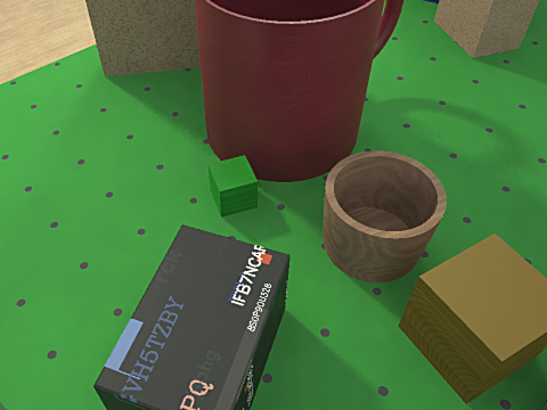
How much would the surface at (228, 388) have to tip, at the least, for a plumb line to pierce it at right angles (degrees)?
0
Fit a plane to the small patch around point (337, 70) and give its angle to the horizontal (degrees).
90
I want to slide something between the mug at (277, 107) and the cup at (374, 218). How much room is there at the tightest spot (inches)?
1
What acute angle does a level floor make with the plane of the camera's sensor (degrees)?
41
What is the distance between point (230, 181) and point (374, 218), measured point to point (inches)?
3
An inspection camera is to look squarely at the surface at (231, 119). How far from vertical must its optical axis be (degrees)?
90
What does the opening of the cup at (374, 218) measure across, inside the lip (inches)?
2
